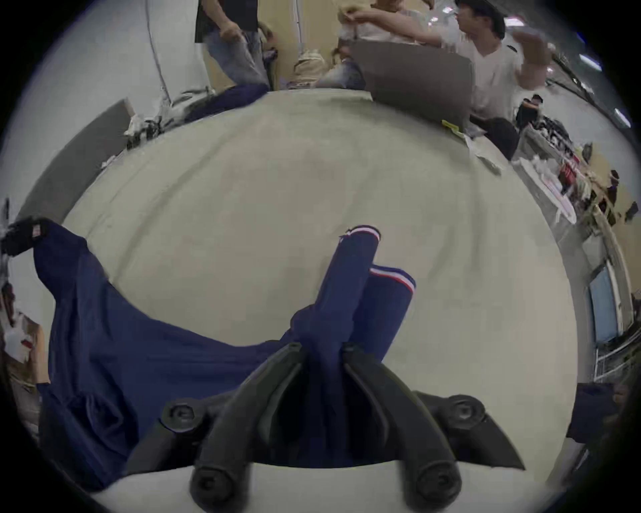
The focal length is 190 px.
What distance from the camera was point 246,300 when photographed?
0.118m

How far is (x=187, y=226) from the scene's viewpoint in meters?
0.158

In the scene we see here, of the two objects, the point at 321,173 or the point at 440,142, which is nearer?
the point at 321,173

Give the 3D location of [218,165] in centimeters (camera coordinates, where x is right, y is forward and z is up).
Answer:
(-14.1, 22.0, 12.7)

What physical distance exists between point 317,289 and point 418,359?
78 millimetres

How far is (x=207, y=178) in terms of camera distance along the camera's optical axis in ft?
0.668

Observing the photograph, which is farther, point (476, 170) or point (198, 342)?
point (476, 170)

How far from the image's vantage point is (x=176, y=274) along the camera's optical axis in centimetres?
12.9

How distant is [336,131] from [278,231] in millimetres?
216

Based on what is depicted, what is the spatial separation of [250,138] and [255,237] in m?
0.224

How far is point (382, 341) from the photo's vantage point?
0.095 m

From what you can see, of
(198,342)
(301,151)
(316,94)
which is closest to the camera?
(198,342)

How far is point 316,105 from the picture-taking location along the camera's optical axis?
1.220ft

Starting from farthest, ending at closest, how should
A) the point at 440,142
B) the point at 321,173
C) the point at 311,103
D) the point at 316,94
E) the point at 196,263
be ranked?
1. the point at 316,94
2. the point at 311,103
3. the point at 440,142
4. the point at 321,173
5. the point at 196,263

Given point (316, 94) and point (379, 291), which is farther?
point (316, 94)

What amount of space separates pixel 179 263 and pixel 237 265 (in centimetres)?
6.1

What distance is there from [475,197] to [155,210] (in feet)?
1.318

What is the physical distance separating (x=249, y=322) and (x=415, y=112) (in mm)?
573

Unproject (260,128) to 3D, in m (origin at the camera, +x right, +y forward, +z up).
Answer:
(-0.111, 0.288, 0.237)

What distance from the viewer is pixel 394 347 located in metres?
0.100

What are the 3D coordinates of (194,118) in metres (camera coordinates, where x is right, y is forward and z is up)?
(-0.476, 0.484, 0.522)

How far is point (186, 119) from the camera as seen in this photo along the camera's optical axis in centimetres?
48.7

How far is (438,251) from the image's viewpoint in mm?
134
